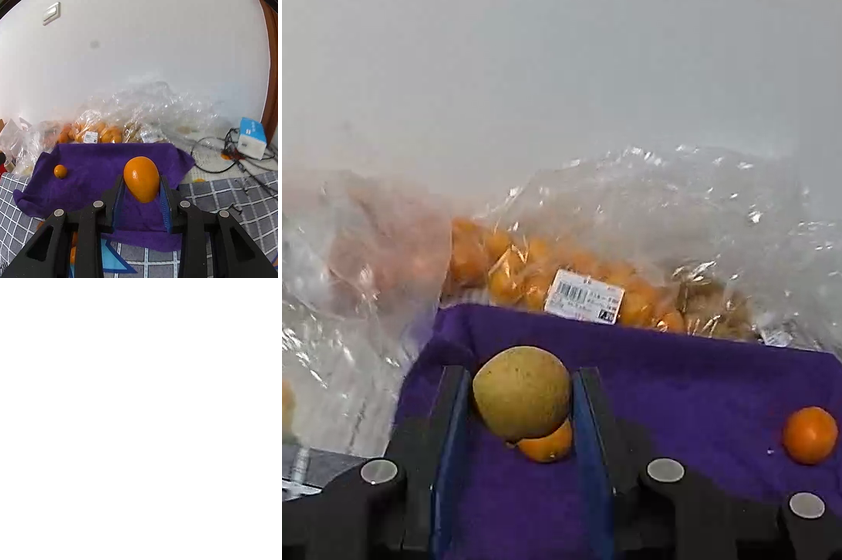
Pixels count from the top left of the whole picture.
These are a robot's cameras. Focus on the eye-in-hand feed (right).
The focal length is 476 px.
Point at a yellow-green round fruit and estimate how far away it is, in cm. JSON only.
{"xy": [520, 401], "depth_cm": 10.9}
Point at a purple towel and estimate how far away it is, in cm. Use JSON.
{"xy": [720, 432], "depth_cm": 29.6}
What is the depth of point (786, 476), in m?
0.263
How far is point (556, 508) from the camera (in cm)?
22.9
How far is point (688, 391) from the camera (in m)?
0.328
